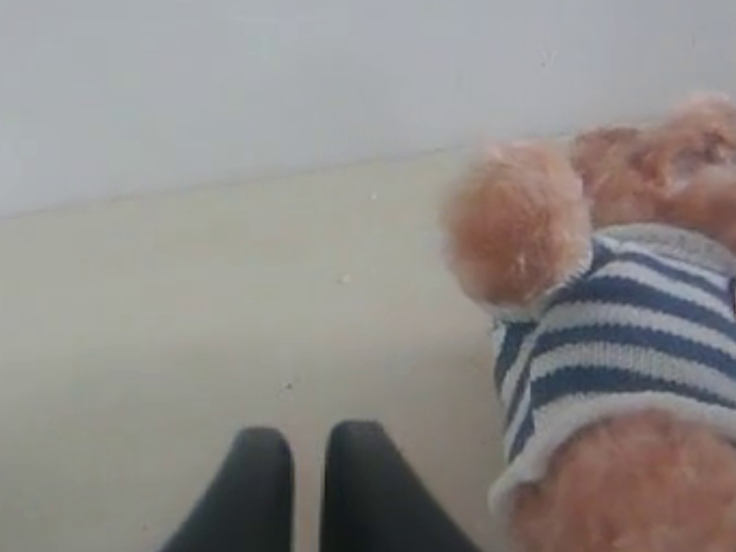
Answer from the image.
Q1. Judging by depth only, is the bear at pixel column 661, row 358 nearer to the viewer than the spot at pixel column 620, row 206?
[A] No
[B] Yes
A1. [B]

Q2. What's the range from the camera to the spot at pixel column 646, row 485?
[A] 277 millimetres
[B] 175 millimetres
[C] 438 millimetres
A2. [A]

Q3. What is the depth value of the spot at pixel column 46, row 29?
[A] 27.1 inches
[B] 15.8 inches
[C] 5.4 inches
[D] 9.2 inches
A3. [A]

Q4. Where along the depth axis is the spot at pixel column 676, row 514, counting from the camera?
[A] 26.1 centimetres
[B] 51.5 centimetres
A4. [A]

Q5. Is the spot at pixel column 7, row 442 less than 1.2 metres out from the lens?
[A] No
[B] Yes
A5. [B]

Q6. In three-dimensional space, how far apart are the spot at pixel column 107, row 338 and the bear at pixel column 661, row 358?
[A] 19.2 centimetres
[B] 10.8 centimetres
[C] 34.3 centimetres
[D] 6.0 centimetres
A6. [C]

